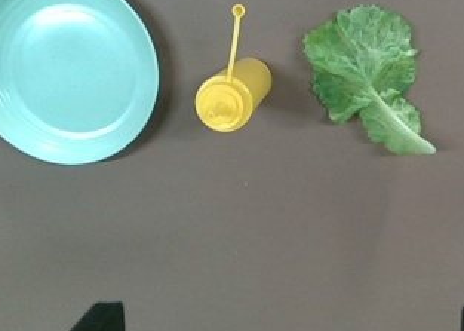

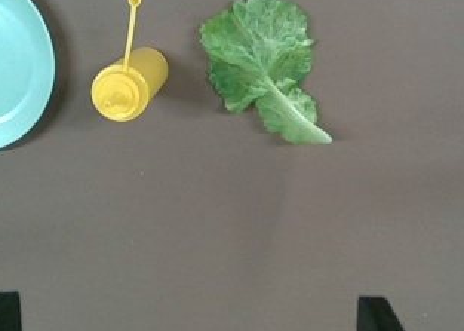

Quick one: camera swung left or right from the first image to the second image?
right
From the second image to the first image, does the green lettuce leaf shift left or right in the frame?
right
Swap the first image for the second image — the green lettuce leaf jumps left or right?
left
